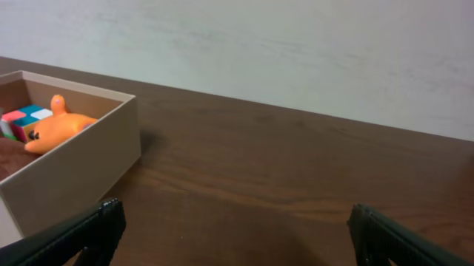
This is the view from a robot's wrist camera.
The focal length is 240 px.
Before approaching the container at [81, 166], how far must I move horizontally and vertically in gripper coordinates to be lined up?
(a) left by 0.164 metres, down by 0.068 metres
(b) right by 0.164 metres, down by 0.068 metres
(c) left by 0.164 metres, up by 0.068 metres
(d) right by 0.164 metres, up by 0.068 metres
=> a
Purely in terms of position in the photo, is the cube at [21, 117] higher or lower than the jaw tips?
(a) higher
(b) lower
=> a
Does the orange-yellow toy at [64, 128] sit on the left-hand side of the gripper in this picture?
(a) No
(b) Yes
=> b
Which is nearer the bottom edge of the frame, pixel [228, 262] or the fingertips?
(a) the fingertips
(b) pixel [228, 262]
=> b
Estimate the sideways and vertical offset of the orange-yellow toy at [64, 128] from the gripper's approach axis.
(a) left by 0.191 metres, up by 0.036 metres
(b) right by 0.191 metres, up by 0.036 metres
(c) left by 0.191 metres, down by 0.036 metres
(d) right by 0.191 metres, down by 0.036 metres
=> c
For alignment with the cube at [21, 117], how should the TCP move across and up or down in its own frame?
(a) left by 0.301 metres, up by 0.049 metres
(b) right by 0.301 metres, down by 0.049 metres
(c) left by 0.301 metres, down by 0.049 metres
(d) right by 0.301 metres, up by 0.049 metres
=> c
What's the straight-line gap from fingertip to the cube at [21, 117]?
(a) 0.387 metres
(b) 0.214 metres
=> a
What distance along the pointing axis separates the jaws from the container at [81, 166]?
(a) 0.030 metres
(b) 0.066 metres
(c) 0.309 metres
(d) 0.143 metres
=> d
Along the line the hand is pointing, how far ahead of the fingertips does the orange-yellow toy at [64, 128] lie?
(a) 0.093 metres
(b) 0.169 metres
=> b
